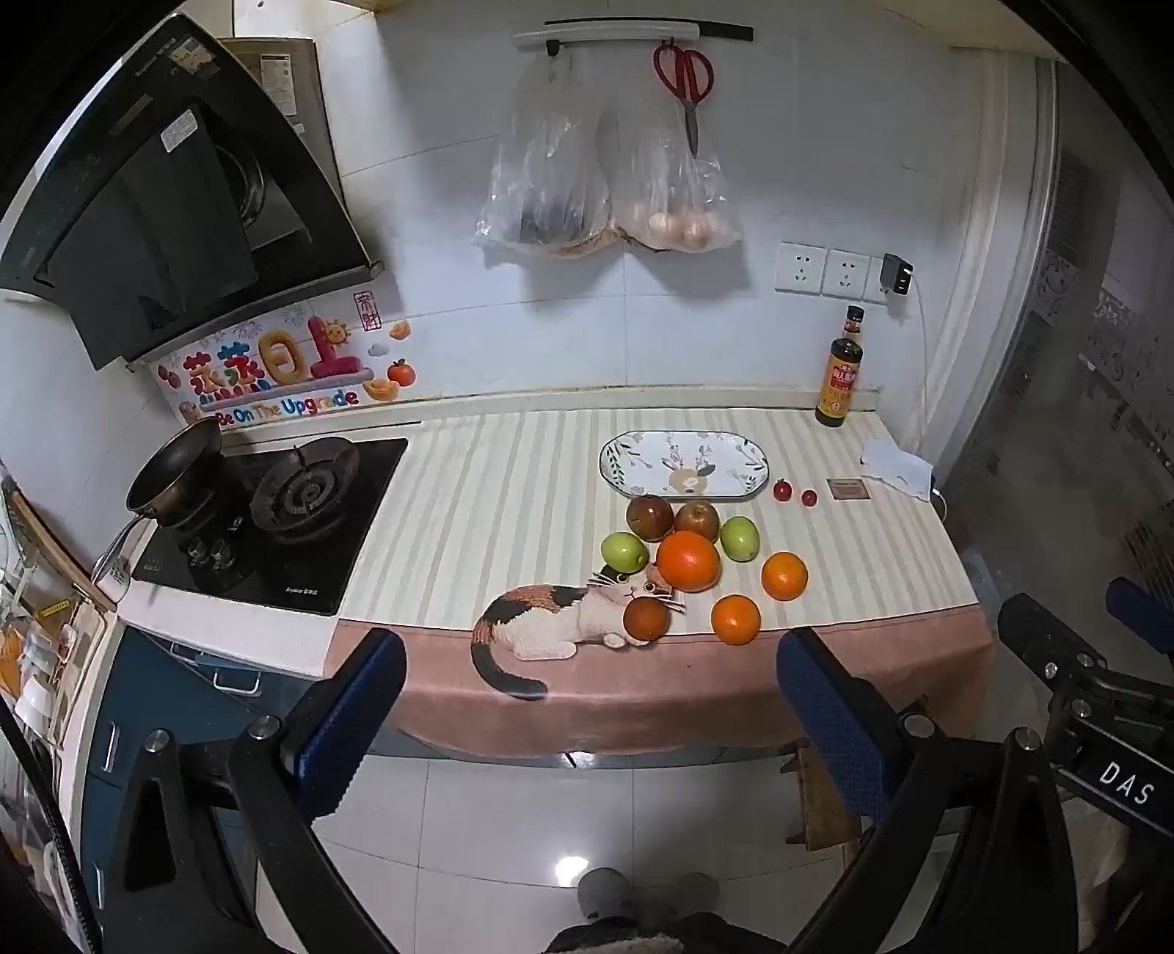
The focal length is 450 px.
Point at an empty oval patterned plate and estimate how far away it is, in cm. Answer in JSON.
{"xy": [684, 463], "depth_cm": 73.1}
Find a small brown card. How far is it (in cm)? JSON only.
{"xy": [848, 489], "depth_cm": 67.6}
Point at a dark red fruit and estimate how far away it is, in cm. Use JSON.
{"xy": [646, 618], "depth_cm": 50.7}
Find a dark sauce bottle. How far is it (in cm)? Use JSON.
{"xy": [841, 379], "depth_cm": 71.1}
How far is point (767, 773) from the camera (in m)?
1.01
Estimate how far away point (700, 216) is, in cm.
50.5
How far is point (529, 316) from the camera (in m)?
0.73
